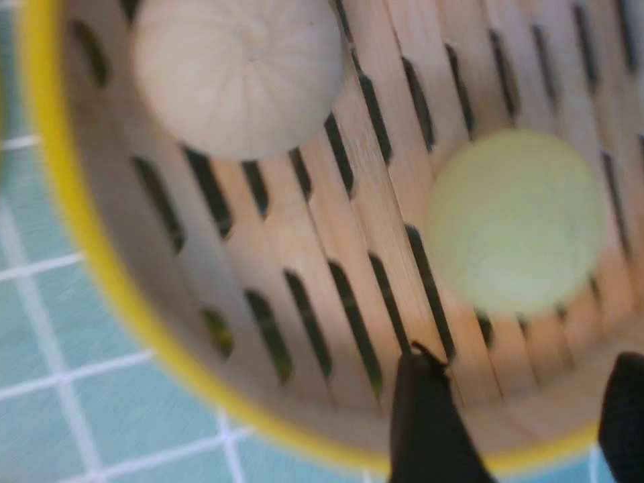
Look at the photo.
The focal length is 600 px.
Where along the depth axis is the point at (156,314), counting from the camera? (in mm) A rough figure will do. Return JSON. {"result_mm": 157}
What distance separates the point at (386,424) from the camera? (in mm) A rough figure will do. Return JSON. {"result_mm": 202}
How far from the camera would you say the point at (308,418) is? (in mm) A rough figure will do. Return JSON. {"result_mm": 184}
Please tell me the depth of the point at (143,135) as seen from the camera. (in mm) A rough figure will do. Return JSON. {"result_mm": 171}
Estimate, in the real 3D scene, the distance from the point at (143,135) to the point at (344,181). (in mm) A rough figure will do. Return JSON. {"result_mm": 61}
How much distance lies between the point at (386,424) and the point at (156,314), point to point? (in mm) A rough figure will do. Return JSON. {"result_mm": 89}
